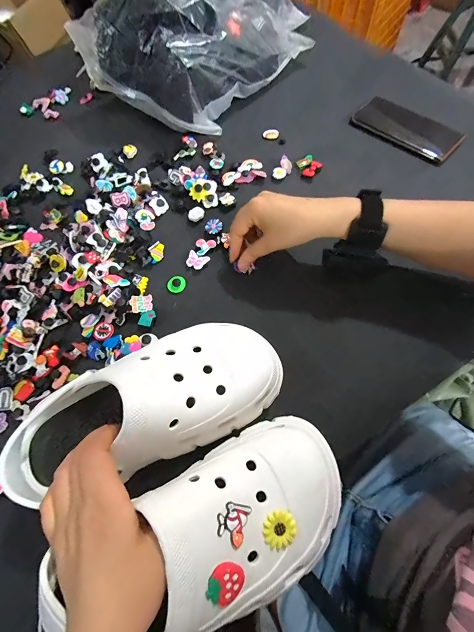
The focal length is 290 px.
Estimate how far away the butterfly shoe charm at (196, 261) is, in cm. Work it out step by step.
Endpoints: (189, 252), (210, 260)
True span ~ 3.1 cm
Span in pixels = sqrt((210 - 189)**2 + (260 - 252)**2) = 22 px
Distance = focal length * true span / span in pixels = 290 * 3.1 / 22 = 40.9 cm
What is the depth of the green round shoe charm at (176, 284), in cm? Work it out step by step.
Endpoints: (166, 284), (186, 284)
True span ~ 2.7 cm
Span in pixels = 186 - 166 = 20 px
Distance = focal length * true span / span in pixels = 290 * 2.7 / 20 = 39.1 cm
